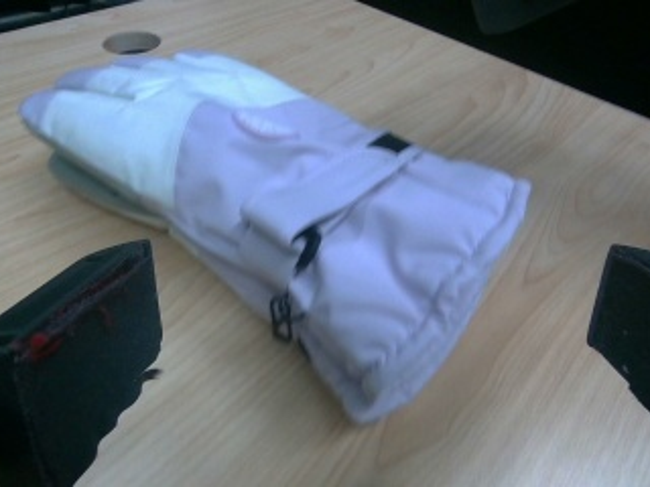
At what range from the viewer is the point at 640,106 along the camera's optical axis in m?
0.40

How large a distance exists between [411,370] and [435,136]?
22.1 cm

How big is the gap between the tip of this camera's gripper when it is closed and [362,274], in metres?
0.04

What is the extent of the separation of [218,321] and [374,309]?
92 mm

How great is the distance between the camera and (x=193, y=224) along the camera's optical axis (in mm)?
183

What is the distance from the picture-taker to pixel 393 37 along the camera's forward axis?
0.44 m

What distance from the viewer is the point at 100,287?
0.222ft

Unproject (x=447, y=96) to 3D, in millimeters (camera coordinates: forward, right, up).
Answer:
(365, 103, 123)

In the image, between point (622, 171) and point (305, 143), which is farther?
point (622, 171)

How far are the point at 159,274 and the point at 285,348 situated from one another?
77 mm

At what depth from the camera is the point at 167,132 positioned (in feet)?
0.62

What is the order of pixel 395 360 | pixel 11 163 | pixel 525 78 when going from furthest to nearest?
1. pixel 525 78
2. pixel 11 163
3. pixel 395 360

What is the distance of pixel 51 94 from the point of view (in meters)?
0.22

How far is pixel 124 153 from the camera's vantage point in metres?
0.19

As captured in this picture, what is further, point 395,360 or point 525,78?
point 525,78

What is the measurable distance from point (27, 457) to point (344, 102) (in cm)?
32.8

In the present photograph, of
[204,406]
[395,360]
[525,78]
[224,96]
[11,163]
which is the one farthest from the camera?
[525,78]

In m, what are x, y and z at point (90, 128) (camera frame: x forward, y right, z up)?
(0.201, -0.107, 0.052)

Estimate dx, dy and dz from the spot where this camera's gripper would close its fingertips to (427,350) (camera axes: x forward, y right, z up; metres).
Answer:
(0.034, 0.022, -0.029)

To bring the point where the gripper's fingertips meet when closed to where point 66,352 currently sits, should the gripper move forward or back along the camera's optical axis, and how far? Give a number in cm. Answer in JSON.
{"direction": "back", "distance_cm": 5.3}

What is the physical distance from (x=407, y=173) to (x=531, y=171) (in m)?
0.17

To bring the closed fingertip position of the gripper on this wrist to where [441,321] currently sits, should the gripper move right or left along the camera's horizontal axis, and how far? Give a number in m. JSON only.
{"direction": "right", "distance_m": 0.027}

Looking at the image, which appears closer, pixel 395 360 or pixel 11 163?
pixel 395 360

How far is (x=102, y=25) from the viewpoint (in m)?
0.42

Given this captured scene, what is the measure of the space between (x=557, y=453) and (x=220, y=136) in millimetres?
188

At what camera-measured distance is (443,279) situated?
0.485 ft

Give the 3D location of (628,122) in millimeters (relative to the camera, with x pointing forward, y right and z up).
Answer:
(355, 250, 100)
